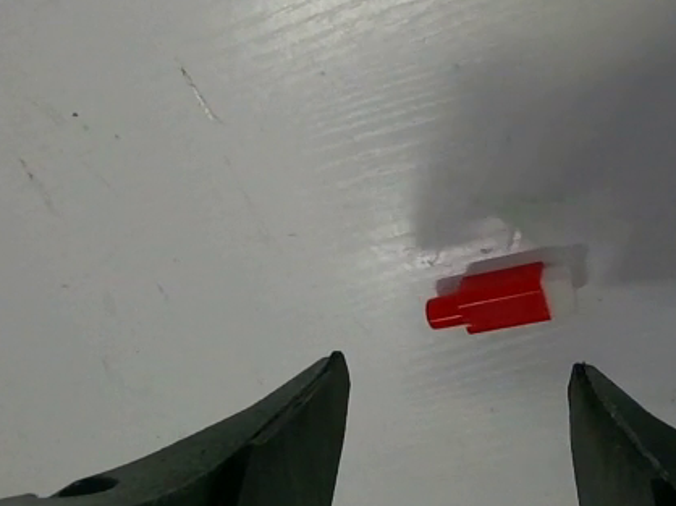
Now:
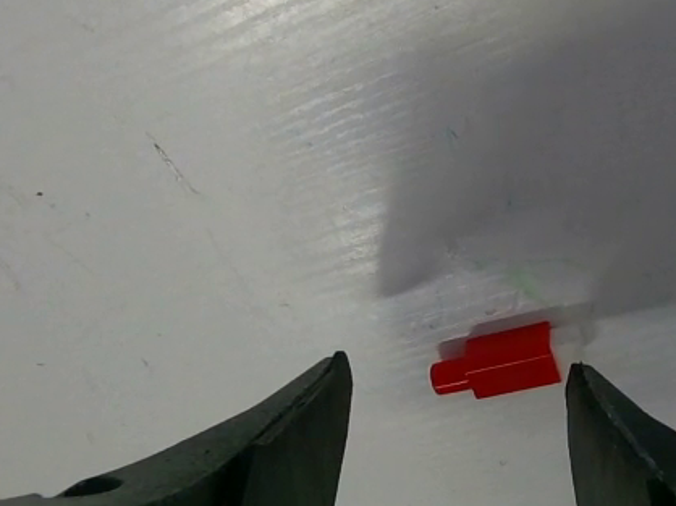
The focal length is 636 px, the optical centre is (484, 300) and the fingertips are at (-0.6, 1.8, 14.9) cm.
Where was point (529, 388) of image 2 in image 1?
[521, 325]
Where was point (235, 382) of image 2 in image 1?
[242, 311]
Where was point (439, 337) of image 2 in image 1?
[436, 273]
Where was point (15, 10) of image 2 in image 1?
out of view
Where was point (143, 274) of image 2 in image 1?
[164, 198]
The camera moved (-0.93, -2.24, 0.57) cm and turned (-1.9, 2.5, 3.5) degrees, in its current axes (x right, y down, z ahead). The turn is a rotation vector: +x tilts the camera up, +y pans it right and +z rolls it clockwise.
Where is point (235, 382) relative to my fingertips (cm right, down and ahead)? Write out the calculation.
Match in image 1: (242, 311)
Lens distortion: small
Without the rotation = (242, 311) rotated by (1.9, -2.5, -3.5) degrees = (210, 306)
Parallax in y = 306 − 382 = -76 px
Pixels from centre = 306 − 300 = 6 px
Depth = (focal length × move down − pixels from centre × move ahead) ÷ parallax = (636 × (-2.24) − 6 × 0.57) ÷ (-76) = (-1424.64 − 3.42) ÷ (-76) = -1428.06 ÷ (-76) = 18.8 cm
Right of the camera = (x − centre x) × depth ÷ focal length = (235 − 484) × 18.8 ÷ 636 = -7.4 cm
Down from the camera = (y − centre y) × depth ÷ focal length = (382 − 300) × 18.8 ÷ 636 = 2.4 cm
Offset = (right, down, depth) − fingertips = (-7.4, 2.4, 18.8) − (-0.6, 1.8, 14.9) = (-6.8, 0.6, 3.9) cm
Between the fingers? no
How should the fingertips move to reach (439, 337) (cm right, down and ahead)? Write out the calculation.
Match in image 1: (436, 273)
Lens distortion: small
Without the rotation = (436, 273) rotated by (1.9, -2.5, -3.5) degrees = (406, 256)
Parallax in y = 256 − 337 = -81 px
Pixels from centre = 256 − 300 = -44 px
Depth = (focal length × move down − pixels from centre × move ahead) ÷ parallax = (636 × (-2.24) − (-44) × 0.57) ÷ (-81) = (-1424.64 − (-25.08)) ÷ (-81) = -1399.56 ÷ (-81) = 17.3 cm
Right of the camera = (x − centre x) × depth ÷ focal length = (439 − 484) × 17.3 ÷ 636 = -1.2 cm
Down from the camera = (y − centre y) × depth ÷ focal length = (337 − 300) × 17.3 ÷ 636 = 1.0 cm
Offset = (right, down, depth) − fingertips = (-1.2, 1.0, 17.3) − (-0.6, 1.8, 14.9) = (-0.6, -0.8, 2.4) cm
Between the fingers? no
